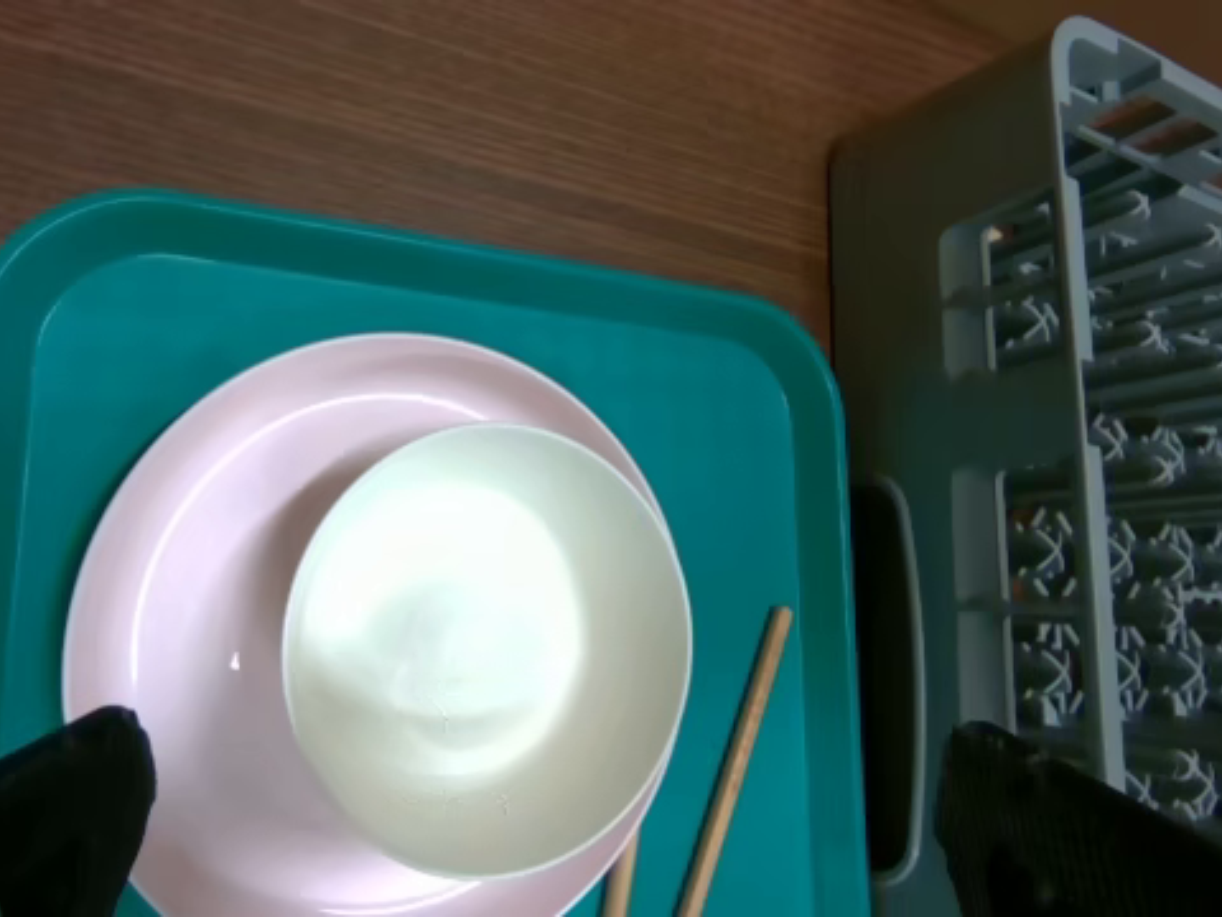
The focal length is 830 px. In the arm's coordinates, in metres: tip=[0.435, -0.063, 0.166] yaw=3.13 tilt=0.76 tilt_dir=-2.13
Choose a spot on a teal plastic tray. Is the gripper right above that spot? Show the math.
Teal plastic tray: pixel (151, 289)
Where the gripper would land: (303, 668)
Gap right in the image ~ -0.045 m
Gap up in the image ~ 0.109 m
Image right, in the arm's axes = (cos(yaw), sin(yaw)) = (cos(3.13), sin(3.13)) = (-1.000, 0.012)
Image up, in the arm's axes = (-sin(yaw), cos(yaw)) = (-0.012, -1.000)
Move = gap right * image right + gap up * image up = -0.045 * (-1.000, 0.012) + 0.109 * (-0.012, -1.000) = (0.044, -0.110) m
Goal = tip + move = (0.435, -0.063) + (0.044, -0.110) = (0.479, -0.173) m
Length of the move = sqrt(0.044**2 + (-0.110)**2) = 0.118 m
Lined up (within 0.02 m)? 0.118 >= 0.02, so no
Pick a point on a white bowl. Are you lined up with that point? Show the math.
White bowl: pixel (490, 620)
Where the gripper would land: (303, 668)
Gap right in the image ~ 0.063 m
Gap up in the image ~ 0.013 m
Image right, in the arm's axes = (cos(yaw), sin(yaw)) = (cos(3.13), sin(3.13)) = (-1.000, 0.012)
Image up, in the arm's axes = (-sin(yaw), cos(yaw)) = (-0.012, -1.000)
Move = gap right * image right + gap up * image up = 0.063 * (-1.000, 0.012) + 0.013 * (-0.012, -1.000) = (-0.063, -0.012) m
Goal = tip + move = (0.435, -0.063) + (-0.063, -0.012) = (0.372, -0.075) m
Length of the move = sqrt((-0.063)**2 + (-0.012)**2) = 0.064 m
Lined up (within 0.02 m)? 0.064 >= 0.02, so no
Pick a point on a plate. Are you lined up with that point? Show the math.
Plate: pixel (235, 482)
Where the gripper would land: (303, 668)
Gap right in the image ~ -0.019 m
Gap up in the image ~ 0.052 m
Image right, in the arm's axes = (cos(yaw), sin(yaw)) = (cos(3.13), sin(3.13)) = (-1.000, 0.012)
Image up, in the arm's axes = (-sin(yaw), cos(yaw)) = (-0.012, -1.000)
Move = gap right * image right + gap up * image up = -0.019 * (-1.000, 0.012) + 0.052 * (-0.012, -1.000) = (0.018, -0.052) m
Goal = tip + move = (0.435, -0.063) + (0.018, -0.052) = (0.453, -0.115) m
Length of the move = sqrt(0.018**2 + (-0.052)**2) = 0.055 m
Lined up (within 0.02 m)? 0.055 >= 0.02, so no
